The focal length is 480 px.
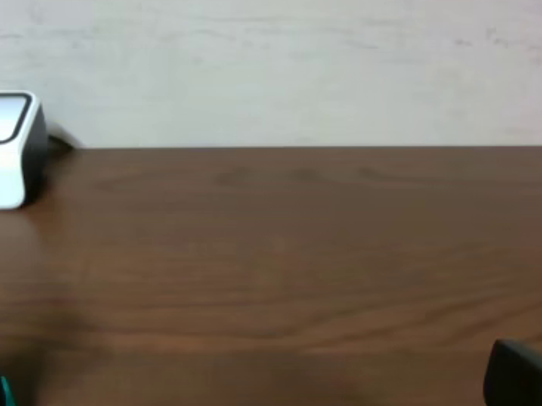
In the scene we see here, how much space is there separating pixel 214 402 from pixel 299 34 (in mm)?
409

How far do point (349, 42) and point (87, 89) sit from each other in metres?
0.307

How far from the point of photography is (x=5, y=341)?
307 mm

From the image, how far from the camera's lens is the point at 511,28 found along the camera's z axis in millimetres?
557

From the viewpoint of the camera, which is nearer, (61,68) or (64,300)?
(64,300)

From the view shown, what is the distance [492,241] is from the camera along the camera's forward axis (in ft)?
1.438

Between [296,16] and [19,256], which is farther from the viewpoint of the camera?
[296,16]

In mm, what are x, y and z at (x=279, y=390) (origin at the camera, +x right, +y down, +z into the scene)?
(5, 113, 287)

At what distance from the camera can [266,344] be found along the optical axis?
319 mm

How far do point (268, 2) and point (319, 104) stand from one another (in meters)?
0.130

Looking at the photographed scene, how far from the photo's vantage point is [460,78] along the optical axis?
0.581m

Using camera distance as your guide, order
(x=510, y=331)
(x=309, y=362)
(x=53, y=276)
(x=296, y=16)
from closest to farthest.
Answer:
1. (x=309, y=362)
2. (x=510, y=331)
3. (x=53, y=276)
4. (x=296, y=16)

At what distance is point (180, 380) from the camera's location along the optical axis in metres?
0.289

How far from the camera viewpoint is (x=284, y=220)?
0.456m

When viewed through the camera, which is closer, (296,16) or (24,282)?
(24,282)

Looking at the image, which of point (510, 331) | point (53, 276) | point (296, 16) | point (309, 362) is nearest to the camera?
point (309, 362)

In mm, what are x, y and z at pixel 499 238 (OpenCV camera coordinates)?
(202, 32, 441)

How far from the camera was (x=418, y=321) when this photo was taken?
13.57 inches

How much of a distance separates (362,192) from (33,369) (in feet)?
1.144

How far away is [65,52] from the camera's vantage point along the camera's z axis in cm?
53.4

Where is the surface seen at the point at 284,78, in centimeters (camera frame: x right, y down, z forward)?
(1.4, -14.4, 56.6)

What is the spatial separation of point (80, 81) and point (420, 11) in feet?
1.284

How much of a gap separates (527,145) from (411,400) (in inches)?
18.06
